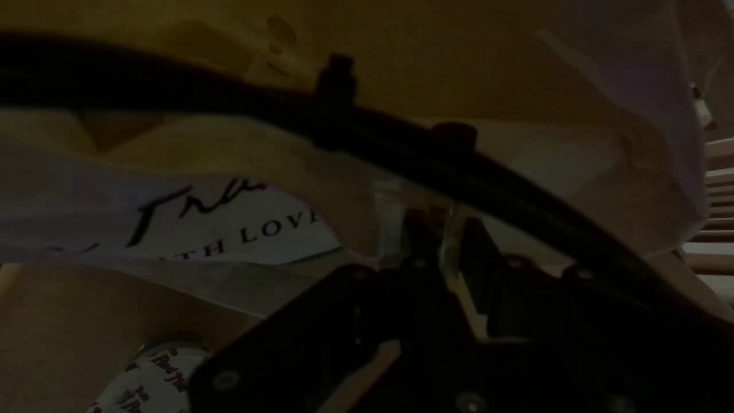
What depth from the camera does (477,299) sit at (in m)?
0.147

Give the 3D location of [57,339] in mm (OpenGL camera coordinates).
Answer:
(-250, -106, -338)

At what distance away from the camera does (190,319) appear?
0.378 meters

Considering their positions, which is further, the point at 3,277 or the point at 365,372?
the point at 365,372

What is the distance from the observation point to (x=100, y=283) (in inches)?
13.73

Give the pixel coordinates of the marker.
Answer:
(453, 247)

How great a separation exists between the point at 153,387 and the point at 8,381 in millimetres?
139

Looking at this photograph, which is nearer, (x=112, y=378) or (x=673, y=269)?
(x=112, y=378)

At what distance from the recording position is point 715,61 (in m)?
0.568

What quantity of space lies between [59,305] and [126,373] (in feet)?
0.361

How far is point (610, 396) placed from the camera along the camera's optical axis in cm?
7.0

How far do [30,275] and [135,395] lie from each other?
14.1 centimetres

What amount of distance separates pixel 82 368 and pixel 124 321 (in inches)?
1.81

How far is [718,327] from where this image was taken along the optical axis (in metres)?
0.098

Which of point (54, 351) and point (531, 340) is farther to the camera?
point (54, 351)

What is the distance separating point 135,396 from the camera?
278mm

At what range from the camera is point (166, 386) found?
28.8cm

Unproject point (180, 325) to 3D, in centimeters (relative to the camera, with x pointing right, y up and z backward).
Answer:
(-16.8, -10.5, -37.4)
